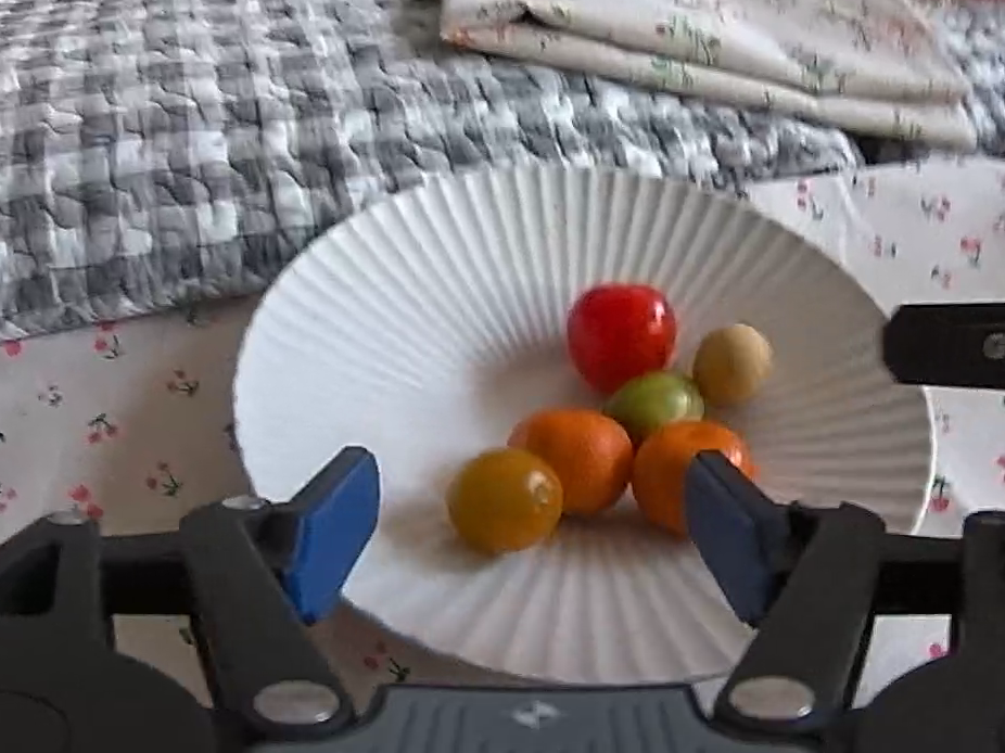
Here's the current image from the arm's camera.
[INFO] the green fruit @ (656, 400) depth estimate: 0.247 m
[INFO] the tan kiwi @ (732, 366) depth estimate: 0.255 m
[INFO] the red tomato @ (621, 319) depth estimate: 0.266 m
[INFO] the grey checked quilt @ (2, 154) depth estimate: 0.285 m
[INFO] the white ribbed plate @ (382, 328) depth estimate: 0.274 m
[INFO] the yellow-orange tomato @ (504, 498) depth estimate: 0.203 m
